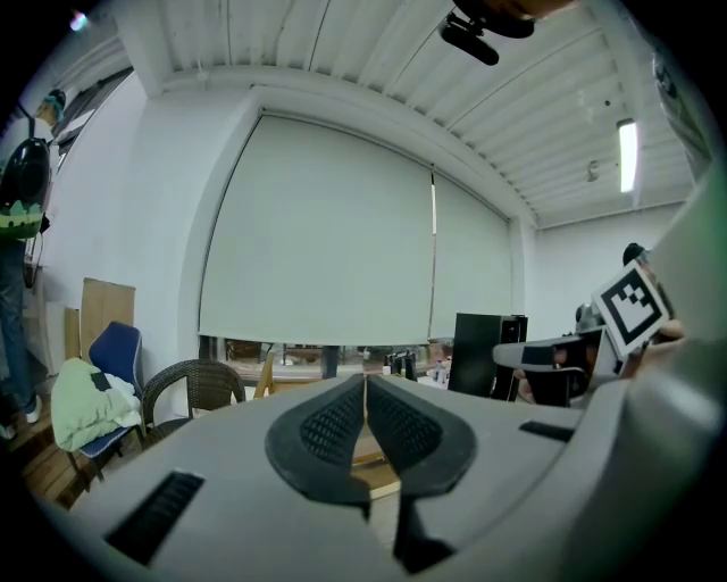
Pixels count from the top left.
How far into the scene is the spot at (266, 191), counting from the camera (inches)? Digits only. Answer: 39.5
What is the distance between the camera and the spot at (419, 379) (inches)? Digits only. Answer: 58.4
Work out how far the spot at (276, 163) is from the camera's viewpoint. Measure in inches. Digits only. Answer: 40.4
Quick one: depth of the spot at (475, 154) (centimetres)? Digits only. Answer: 146.3
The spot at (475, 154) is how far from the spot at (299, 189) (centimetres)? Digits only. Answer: 199.8
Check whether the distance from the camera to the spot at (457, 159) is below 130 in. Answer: Yes.
